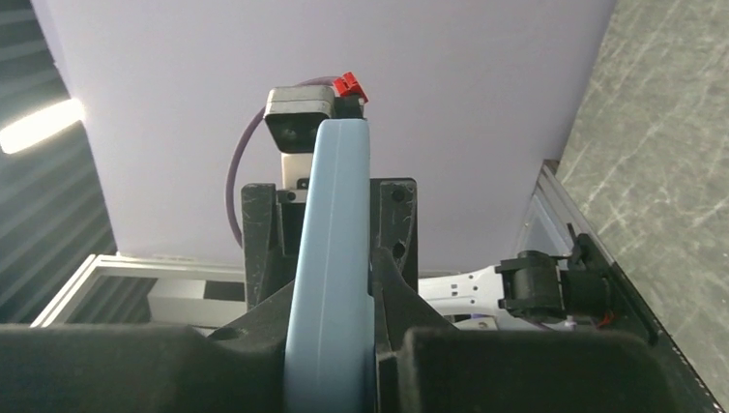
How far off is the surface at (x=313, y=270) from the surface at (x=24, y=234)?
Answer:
2909 mm.
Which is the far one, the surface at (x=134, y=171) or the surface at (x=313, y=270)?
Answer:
The surface at (x=134, y=171).
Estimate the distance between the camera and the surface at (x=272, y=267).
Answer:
250 mm.
